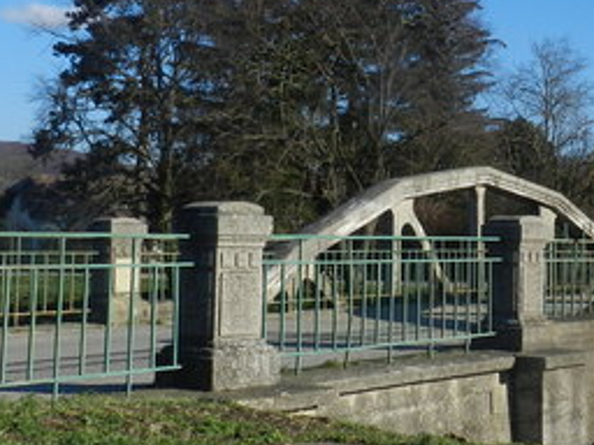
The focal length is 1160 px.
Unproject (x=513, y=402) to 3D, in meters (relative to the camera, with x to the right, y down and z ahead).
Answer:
(1.84, 1.53, 9.87)

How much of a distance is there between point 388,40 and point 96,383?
20.6 metres

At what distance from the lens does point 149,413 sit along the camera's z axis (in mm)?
6937

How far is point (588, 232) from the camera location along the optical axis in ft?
50.2

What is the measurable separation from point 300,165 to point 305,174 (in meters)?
0.26

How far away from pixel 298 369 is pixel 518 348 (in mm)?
2355

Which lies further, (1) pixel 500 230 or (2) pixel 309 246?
(2) pixel 309 246

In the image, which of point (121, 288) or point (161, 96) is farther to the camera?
point (161, 96)

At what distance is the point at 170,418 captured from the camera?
6864 mm

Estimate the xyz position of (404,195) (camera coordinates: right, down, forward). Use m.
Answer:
(1.30, -0.32, 13.93)

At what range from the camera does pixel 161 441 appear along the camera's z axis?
615 centimetres

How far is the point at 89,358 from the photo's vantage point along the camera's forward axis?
1069cm

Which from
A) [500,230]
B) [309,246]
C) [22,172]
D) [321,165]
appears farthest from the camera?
[22,172]

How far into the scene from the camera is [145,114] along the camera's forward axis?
29823mm

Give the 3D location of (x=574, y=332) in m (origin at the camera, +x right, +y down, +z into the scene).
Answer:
(2.49, 1.00, 10.33)

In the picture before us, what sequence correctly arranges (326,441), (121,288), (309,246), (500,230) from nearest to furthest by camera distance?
(326,441)
(500,230)
(309,246)
(121,288)

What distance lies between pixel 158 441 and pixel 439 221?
23.8 m

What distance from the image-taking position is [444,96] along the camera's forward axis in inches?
1152

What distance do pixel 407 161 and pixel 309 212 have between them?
2.63 m

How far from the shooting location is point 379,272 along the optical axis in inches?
370

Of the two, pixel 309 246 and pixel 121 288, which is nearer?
pixel 309 246

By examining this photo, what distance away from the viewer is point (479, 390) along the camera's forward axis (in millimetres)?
9540

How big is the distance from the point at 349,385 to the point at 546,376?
90.7 inches
